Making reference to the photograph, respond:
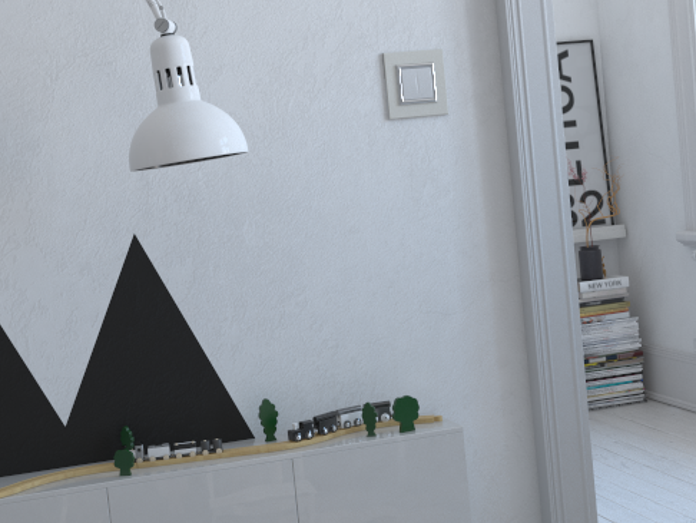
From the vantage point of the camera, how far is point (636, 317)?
545 cm

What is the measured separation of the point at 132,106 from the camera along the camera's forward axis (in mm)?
2340

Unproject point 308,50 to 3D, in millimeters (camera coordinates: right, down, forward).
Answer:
(-75, -402, 2423)

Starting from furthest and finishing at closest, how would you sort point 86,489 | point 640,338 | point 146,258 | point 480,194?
point 640,338, point 480,194, point 146,258, point 86,489

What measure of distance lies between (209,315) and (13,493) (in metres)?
0.48

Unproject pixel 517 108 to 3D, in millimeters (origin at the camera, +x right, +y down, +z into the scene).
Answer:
(333, -301, 2487)

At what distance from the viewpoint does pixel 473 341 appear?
254cm

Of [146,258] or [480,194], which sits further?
[480,194]

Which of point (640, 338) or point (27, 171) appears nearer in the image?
point (27, 171)

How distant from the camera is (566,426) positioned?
255 cm

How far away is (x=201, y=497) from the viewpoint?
2.23 m

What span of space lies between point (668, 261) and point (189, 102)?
3596 mm

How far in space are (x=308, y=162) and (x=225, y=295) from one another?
0.30 metres

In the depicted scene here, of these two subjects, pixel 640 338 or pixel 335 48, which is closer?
pixel 335 48

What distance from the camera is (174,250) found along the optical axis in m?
2.37

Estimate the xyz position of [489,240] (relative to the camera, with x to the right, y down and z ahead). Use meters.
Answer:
(0.28, -0.04, 2.54)

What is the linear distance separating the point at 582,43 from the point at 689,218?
102 centimetres

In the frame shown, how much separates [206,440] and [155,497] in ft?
0.48

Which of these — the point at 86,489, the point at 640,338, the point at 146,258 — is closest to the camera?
the point at 86,489

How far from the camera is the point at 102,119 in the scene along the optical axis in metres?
2.33

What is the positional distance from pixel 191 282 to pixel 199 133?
1.38 ft

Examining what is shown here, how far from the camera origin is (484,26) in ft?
8.25

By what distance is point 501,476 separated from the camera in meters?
2.57
